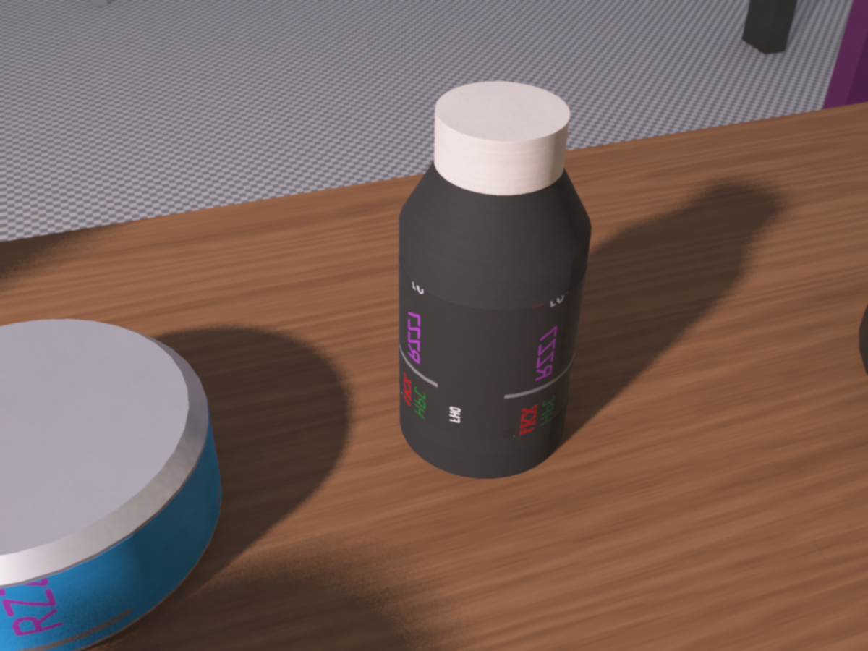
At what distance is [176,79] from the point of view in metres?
2.413

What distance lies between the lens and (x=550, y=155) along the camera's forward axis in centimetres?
21.1

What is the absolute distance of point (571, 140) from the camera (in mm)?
2198

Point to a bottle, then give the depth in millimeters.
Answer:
(491, 283), 217 millimeters

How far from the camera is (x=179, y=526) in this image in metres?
0.215

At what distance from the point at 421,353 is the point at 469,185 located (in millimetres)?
47

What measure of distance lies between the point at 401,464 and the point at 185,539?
0.064 m

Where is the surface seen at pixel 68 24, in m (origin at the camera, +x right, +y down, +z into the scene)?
(-1.013, -0.835, 2.684)

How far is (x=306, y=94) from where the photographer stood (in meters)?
2.362

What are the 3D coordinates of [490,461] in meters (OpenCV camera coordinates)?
(0.015, 0.036, 0.252)

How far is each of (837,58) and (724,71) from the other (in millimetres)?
916

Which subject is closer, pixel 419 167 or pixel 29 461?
pixel 29 461

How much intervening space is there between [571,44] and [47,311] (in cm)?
249.9

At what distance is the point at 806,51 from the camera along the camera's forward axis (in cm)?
262.9

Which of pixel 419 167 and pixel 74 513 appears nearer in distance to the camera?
pixel 74 513

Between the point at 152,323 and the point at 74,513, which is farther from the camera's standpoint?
the point at 152,323

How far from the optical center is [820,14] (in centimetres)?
284.9

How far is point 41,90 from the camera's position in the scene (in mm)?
2350
